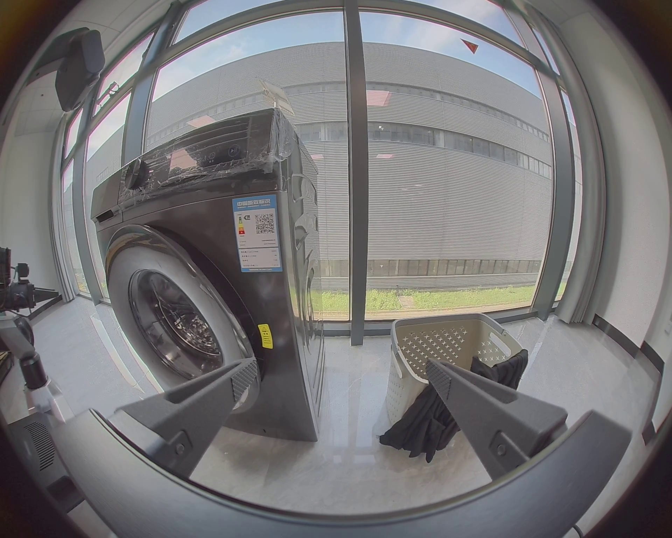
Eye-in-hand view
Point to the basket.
<448, 344>
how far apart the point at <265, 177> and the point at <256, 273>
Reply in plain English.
A string stretched from the point at <265, 177> to the point at <256, 273> would measure 13.2cm.
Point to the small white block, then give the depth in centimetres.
I don't see the small white block anywhere in the frame.
